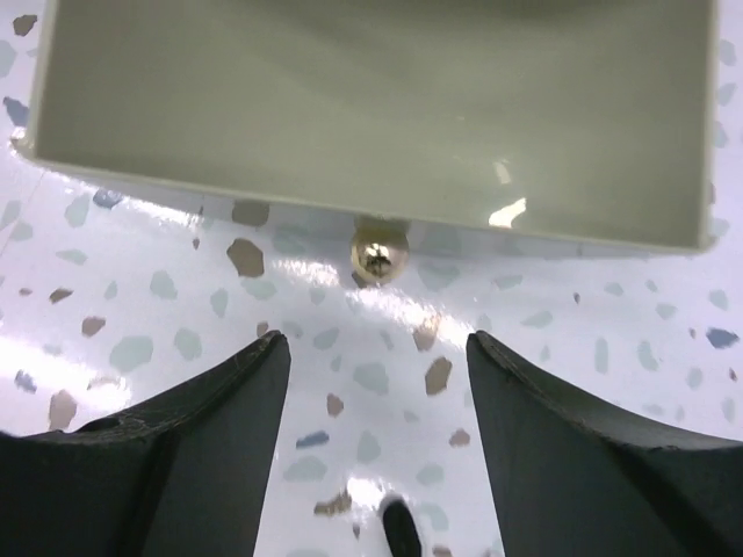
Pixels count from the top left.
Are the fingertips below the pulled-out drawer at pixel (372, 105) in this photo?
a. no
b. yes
b.
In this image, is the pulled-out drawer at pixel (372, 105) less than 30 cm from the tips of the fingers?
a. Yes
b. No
a.
